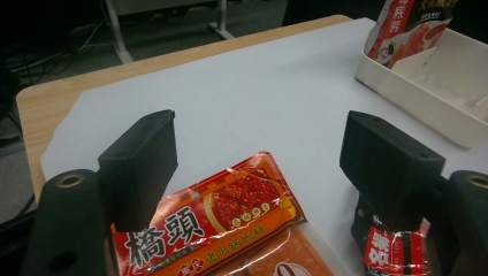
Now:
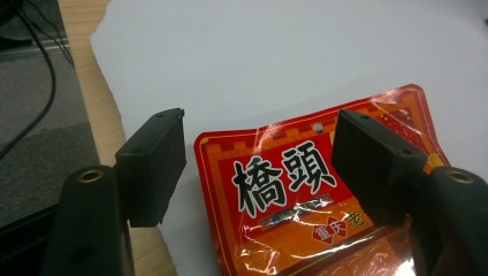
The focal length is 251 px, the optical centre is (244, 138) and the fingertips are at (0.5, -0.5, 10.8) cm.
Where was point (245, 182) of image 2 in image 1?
[136, 244]
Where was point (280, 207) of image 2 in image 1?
[160, 257]
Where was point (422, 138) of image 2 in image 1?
[277, 187]
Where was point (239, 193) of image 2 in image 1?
[131, 253]
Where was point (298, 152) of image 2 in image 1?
[177, 216]
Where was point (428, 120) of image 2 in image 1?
[279, 174]
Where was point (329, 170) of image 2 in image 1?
[200, 225]
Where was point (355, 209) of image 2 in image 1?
[213, 250]
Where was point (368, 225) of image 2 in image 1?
[219, 260]
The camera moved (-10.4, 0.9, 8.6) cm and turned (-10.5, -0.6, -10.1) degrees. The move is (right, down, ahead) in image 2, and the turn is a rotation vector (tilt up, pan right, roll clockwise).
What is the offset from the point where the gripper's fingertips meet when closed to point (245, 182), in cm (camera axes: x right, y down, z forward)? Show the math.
Same point in image 1: (136, 244)
Lens distortion: small
With the camera's turn undone = (136, 244) rotated by (10.5, 0.6, 10.1) degrees = (132, 174)
Parallax in x = 132 - 245 = -113 px
Pixels from centre = 132 - 244 = -112 px
Depth = (focal length * move right - pixels from centre * move ahead) / parallax = (251 * (-10.4) - (-112) * 8.6) / (-113) = (-2610.4 - (-963.2)) / (-113) = -1647.2 / (-113) = 14.6 cm
Right of the camera = (x - centre x) * depth / focal length = (245 - 244) * 14.6 / 251 = 0.1 cm
Down from the camera = (y - centre y) * depth / focal length = (182 - 138) * 14.6 / 251 = 2.6 cm
Offset = (right, down, depth) - fingertips = (0.1, 2.6, 14.6) - (0.5, -0.5, 10.8) = (-0.4, 3.1, 3.8) cm
Would closing now pinch that exact spot? no
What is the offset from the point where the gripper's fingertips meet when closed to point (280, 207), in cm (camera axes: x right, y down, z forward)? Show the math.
Same point in image 1: (160, 257)
Lens distortion: small
With the camera's turn undone = (160, 257) rotated by (10.5, 0.6, 10.1) degrees = (153, 190)
Parallax in x = 153 - 280 = -127 px
Pixels from centre = 153 - 244 = -91 px
Depth = (focal length * move right - pixels from centre * move ahead) / parallax = (251 * (-10.4) - (-91) * 8.6) / (-127) = (-2610.4 - (-782.6)) / (-127) = -1827.8 / (-127) = 14.4 cm
Right of the camera = (x - centre x) * depth / focal length = (280 - 244) * 14.4 / 251 = 2.1 cm
Down from the camera = (y - centre y) * depth / focal length = (207 - 138) * 14.4 / 251 = 4.0 cm
Offset = (right, down, depth) - fingertips = (2.1, 4.0, 14.4) - (0.5, -0.5, 10.8) = (1.6, 4.5, 3.6) cm
Would closing now pinch that exact spot? no
